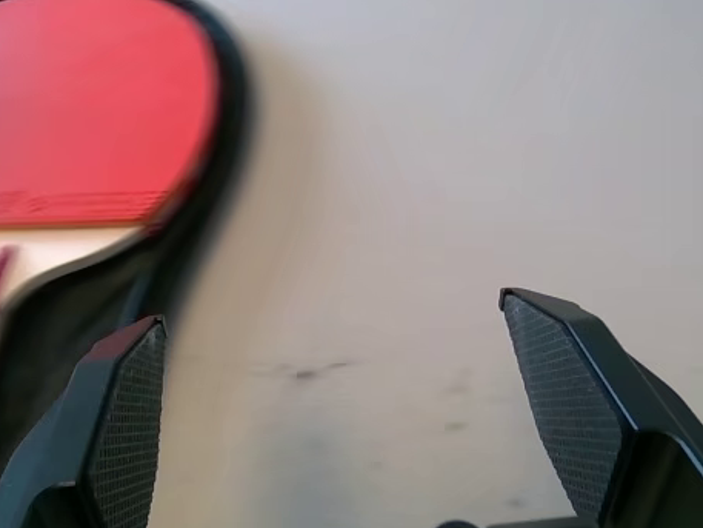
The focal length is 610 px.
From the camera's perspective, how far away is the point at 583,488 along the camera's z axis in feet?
0.32

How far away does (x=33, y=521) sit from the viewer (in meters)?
0.07

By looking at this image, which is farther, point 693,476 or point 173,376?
point 173,376

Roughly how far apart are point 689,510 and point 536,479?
97 millimetres

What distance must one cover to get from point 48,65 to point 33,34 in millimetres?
22

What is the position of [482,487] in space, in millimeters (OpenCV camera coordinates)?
(37, 64, 171)

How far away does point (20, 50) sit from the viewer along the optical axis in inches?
9.91

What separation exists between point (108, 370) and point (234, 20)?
0.22 meters

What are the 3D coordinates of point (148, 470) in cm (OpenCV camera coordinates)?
(-3.5, 3.6, 10.3)

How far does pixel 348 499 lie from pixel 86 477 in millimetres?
107

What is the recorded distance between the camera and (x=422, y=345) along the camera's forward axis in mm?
193

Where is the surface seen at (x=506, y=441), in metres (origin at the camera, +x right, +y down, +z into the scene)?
(0.046, 0.052, 0.177)

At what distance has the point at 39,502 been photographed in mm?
72

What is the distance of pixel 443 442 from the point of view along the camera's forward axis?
0.582 ft

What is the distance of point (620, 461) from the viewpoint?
0.09 meters

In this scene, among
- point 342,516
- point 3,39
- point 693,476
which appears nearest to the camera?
point 693,476

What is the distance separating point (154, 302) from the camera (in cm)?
19.8

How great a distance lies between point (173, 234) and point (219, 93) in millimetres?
66

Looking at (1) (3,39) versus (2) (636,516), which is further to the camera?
(1) (3,39)

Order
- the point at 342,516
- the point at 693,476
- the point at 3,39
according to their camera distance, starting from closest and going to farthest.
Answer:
the point at 693,476 < the point at 342,516 < the point at 3,39

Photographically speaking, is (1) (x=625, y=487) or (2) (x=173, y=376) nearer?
(1) (x=625, y=487)

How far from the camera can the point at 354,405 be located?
0.605ft

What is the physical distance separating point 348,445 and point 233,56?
0.17m
